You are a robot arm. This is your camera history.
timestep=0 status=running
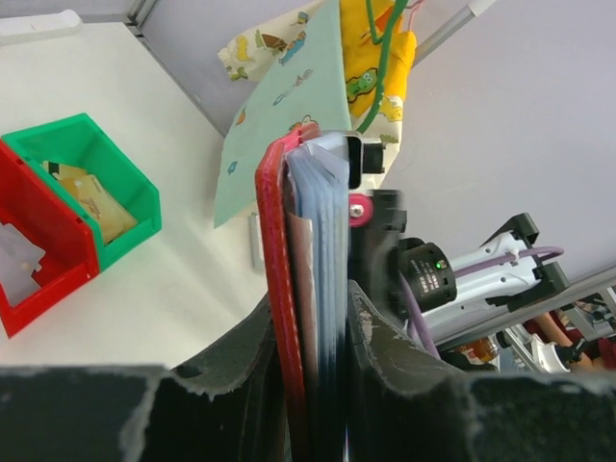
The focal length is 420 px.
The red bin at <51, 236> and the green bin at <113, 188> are 121 mm apart.
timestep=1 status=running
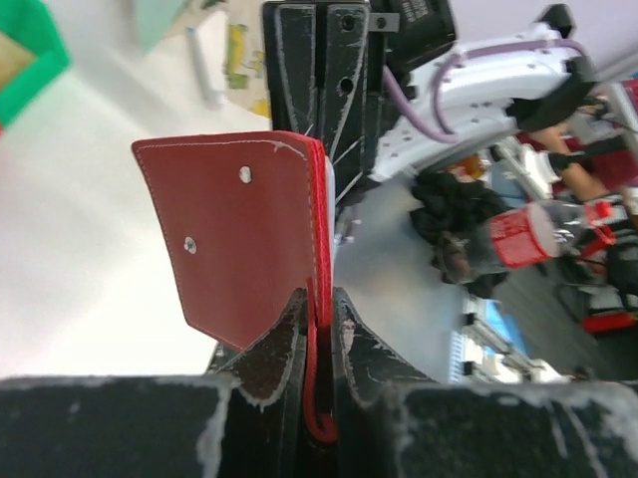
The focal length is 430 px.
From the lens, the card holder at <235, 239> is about 180 mm away.
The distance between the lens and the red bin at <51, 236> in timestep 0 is 497 mm.
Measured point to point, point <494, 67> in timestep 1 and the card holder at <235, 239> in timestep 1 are 346 mm apart.
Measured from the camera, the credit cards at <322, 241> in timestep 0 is 83 mm away.
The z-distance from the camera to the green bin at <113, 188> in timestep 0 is 595 mm.
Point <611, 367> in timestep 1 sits 3940 mm from the camera.
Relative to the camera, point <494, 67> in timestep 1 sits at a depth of 407 mm.
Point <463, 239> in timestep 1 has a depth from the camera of 889 mm.
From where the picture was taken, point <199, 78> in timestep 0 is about 921 mm away.
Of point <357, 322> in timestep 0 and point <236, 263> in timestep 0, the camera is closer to point <357, 322> in timestep 0.
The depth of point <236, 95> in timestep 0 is 904 mm.
